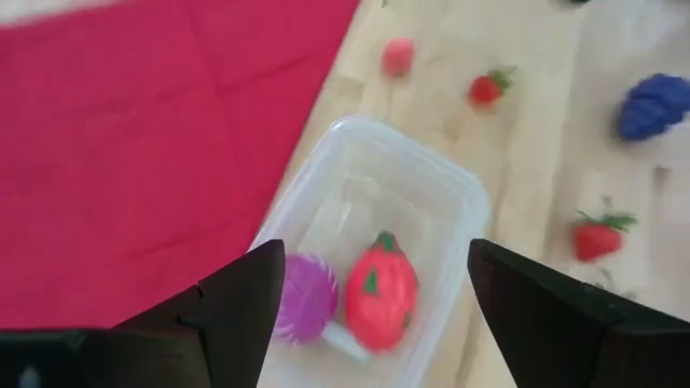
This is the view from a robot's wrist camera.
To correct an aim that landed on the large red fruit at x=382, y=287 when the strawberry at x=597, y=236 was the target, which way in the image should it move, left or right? right
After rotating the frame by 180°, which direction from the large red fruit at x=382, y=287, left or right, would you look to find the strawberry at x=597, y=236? left
